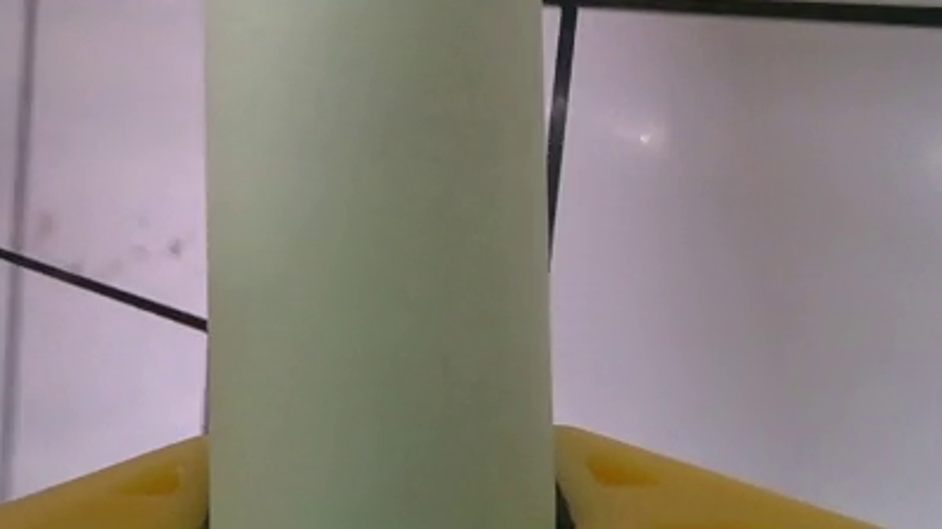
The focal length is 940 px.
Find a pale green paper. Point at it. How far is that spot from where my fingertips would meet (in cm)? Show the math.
Where the fingertips would meet: pixel (385, 476), depth: about 9.3 cm
Pale green paper: pixel (383, 463), depth: about 5.9 cm
Forward = object depth - fingertip depth = 5.9 - 9.3 = -3.4 cm
Right of the fingertips: about -0.1 cm
Down from the fingertips: about -1.3 cm
Straight-line distance = sqrt(forward^2 + right^2 + down^2) = sqrt((-3.4)^2 + (-0.1)^2 + (-1.3)^2) = 3.6 cm
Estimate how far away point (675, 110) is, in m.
0.193
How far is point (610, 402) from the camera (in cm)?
20.3
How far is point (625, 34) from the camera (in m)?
0.199
